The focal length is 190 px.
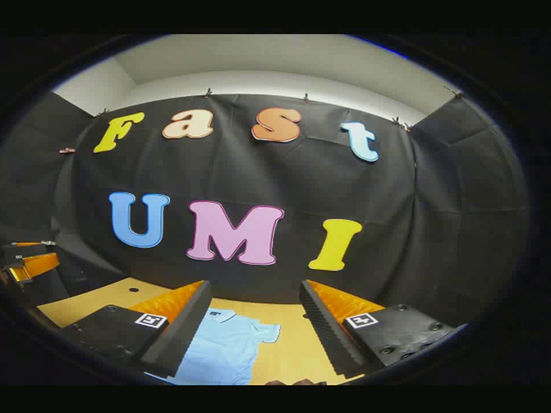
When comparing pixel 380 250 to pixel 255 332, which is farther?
pixel 380 250

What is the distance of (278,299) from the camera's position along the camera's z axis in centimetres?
74.7

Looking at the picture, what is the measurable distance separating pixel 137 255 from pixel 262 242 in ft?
1.971

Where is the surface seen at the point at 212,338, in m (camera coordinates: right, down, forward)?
(-0.213, 0.545, 0.468)

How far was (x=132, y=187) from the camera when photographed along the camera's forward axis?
2.006ft

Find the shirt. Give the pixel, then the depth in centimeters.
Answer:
[226,347], 43.6 centimeters

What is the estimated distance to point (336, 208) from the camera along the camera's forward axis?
0.728 meters

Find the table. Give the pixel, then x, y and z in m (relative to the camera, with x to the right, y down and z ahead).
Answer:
(117,295), at (-0.744, 0.490, 0.526)

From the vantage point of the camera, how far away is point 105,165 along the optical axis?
570 mm

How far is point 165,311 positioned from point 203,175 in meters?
0.664

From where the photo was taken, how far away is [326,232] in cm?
72.9

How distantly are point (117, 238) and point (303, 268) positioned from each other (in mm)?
887

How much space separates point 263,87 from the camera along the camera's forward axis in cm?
81.3

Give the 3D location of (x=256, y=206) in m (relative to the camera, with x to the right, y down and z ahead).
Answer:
(-0.071, -0.001, 0.697)

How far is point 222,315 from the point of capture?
0.648 meters

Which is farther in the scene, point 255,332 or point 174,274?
point 174,274

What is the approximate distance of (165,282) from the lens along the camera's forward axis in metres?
0.696

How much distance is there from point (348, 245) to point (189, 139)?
0.842m
